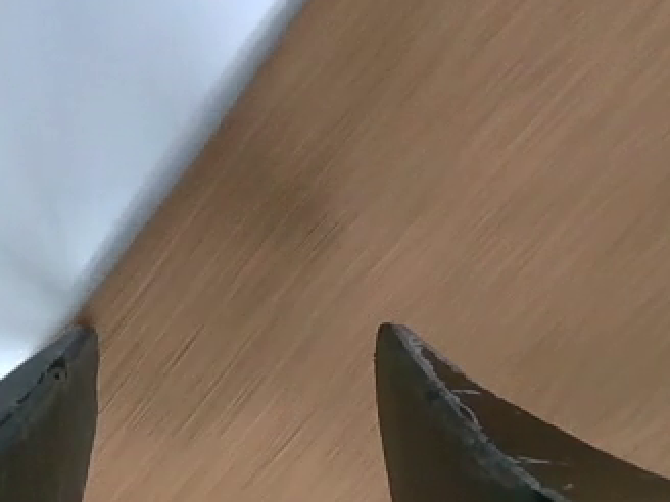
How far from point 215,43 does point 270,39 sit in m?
0.01

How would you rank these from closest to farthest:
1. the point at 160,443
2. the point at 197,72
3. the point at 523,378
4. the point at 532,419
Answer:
the point at 532,419 < the point at 197,72 < the point at 160,443 < the point at 523,378

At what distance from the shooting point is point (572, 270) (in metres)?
0.20

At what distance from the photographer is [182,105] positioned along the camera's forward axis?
137 millimetres

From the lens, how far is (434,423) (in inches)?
4.25

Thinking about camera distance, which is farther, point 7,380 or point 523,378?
point 523,378

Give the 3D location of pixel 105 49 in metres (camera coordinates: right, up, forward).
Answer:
(-0.038, 0.033, 0.127)

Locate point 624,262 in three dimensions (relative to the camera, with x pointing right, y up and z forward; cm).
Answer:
(7.0, -0.2, 20.6)

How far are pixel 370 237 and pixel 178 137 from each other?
0.157ft

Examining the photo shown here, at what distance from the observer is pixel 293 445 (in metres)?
0.18

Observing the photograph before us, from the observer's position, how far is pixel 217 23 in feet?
0.44

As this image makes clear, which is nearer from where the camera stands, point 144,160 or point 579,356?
point 144,160

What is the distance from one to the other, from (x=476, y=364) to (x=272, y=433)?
0.05 metres

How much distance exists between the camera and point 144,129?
0.446ft

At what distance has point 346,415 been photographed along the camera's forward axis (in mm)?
187

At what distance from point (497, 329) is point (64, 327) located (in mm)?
103

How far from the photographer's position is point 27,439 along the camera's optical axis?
0.320 ft

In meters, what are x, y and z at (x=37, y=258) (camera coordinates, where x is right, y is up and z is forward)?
(-0.054, -0.001, 0.137)

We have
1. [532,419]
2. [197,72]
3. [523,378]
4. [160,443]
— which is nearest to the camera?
[532,419]

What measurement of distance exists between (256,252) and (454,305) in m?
0.05

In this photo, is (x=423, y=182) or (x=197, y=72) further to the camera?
(x=423, y=182)

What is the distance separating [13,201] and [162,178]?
0.03 m

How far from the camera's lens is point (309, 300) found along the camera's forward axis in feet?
0.55
